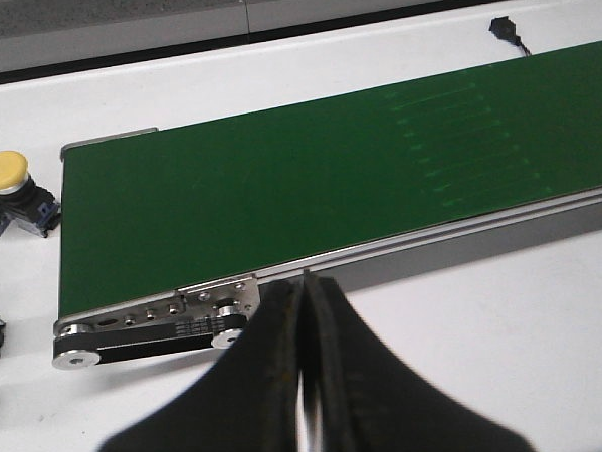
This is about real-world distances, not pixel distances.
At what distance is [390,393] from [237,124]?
1.175ft

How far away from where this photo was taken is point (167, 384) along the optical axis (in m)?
0.364

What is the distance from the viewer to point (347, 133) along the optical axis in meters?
0.398

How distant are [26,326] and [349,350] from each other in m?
0.380

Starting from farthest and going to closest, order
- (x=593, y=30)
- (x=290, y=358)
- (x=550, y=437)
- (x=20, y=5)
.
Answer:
(x=593, y=30)
(x=20, y=5)
(x=550, y=437)
(x=290, y=358)

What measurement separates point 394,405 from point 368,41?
55.5 cm

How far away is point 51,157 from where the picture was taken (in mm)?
482

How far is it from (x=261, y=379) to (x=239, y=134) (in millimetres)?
342

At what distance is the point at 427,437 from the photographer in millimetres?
62

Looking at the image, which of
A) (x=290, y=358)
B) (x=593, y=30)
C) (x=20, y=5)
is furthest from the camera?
(x=593, y=30)

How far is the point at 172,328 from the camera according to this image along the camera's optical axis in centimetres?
32.8

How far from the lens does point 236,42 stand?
0.569 metres

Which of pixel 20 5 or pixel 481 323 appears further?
pixel 20 5

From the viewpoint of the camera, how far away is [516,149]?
0.383 metres

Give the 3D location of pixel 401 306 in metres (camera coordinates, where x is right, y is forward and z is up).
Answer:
(0.078, 0.389, -0.063)

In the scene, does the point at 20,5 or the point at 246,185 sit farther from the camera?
the point at 20,5

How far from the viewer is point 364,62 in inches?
21.53

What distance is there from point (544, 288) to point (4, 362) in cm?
41.5

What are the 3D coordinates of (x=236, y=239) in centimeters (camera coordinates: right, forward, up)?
(-4.5, 34.7, -0.9)

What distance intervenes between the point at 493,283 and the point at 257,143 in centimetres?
21.9

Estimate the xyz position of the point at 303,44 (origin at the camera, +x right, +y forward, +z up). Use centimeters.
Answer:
(0.2, 56.5, 21.2)

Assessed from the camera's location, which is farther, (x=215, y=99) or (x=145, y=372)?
(x=215, y=99)

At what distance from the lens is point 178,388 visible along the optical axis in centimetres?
36.1
